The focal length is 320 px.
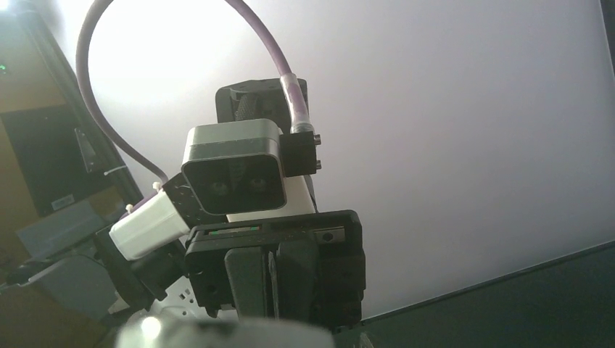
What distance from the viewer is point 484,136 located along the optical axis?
64.5 cm

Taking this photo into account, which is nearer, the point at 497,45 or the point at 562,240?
the point at 497,45

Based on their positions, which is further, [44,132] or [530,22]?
[44,132]

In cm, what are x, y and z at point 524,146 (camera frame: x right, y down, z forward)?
(45.6, -6.0, 64.3)

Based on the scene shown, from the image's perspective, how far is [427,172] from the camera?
670 millimetres

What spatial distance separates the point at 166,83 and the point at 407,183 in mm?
558

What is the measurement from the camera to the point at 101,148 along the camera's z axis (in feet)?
2.337

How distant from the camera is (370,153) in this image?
0.668 meters

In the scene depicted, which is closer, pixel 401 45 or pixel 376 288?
pixel 401 45

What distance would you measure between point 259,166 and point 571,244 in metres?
0.837

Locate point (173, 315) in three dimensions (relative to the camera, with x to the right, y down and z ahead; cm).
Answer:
(-17.5, 18.8, 42.0)

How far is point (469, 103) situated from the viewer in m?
0.631

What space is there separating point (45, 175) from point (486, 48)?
0.953 meters

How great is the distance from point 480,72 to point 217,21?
0.531m

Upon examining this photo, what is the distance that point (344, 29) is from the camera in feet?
2.005

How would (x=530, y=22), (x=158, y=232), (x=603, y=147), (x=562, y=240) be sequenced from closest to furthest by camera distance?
(x=158, y=232) < (x=530, y=22) < (x=603, y=147) < (x=562, y=240)

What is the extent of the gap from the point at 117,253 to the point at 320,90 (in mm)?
457

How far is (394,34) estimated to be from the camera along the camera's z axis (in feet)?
1.993

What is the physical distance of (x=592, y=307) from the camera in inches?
19.95

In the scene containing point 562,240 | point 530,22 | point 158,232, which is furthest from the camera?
point 562,240

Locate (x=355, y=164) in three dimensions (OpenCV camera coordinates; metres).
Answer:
(0.110, -0.023, 0.676)

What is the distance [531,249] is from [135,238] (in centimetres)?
78.7

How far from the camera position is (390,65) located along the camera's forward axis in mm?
622
